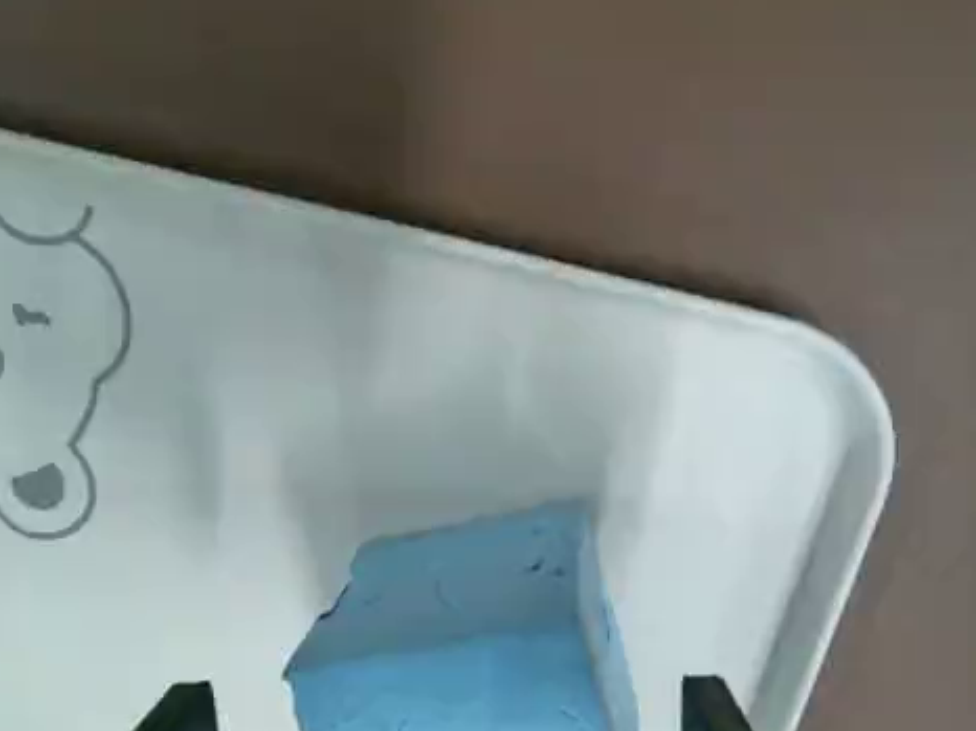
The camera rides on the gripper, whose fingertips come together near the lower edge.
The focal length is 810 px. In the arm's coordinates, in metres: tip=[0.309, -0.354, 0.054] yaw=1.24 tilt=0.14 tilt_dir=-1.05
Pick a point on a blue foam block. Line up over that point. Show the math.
Blue foam block: at (468, 717)
Spot straight below the gripper: (456, 700)
Gap right in the image ≈ 0.004 m
Gap up in the image ≈ 0.004 m
Image right, in the arm's axes = (cos(yaw), sin(yaw)) = (cos(1.24), sin(1.24)) = (0.325, 0.946)
Image up, in the arm's axes = (-sin(yaw), cos(yaw)) = (-0.946, 0.325)
Move = gap right * image right + gap up * image up = 0.004 * (0.325, 0.946) + 0.004 * (-0.946, 0.325) = (-0.002, 0.005) m
Target = tip + move = (0.309, -0.354) + (-0.002, 0.005) = (0.307, -0.349) m
Length of the move = sqrt((-0.002)^2 + 0.005^2) = 0.005 m
Already lined up (within 0.02 m)? 0.005 < 0.02, so yes
